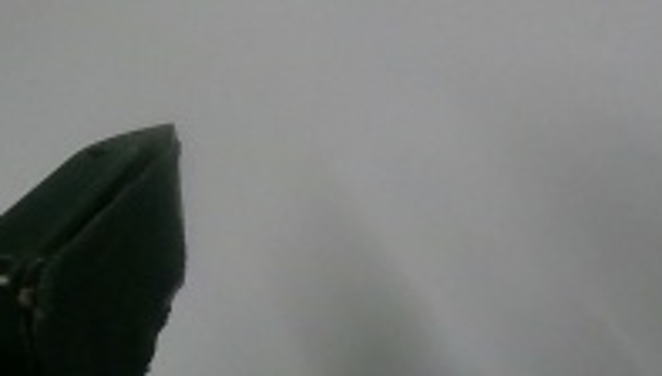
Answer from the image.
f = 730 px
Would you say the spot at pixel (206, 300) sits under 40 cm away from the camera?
Yes
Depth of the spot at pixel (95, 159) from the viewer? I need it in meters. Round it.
0.09 m
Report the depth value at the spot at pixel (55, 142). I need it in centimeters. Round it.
20 cm
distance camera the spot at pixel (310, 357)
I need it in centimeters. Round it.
15 cm
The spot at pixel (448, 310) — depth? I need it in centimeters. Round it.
14 cm
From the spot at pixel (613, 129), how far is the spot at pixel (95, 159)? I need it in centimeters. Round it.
11 cm
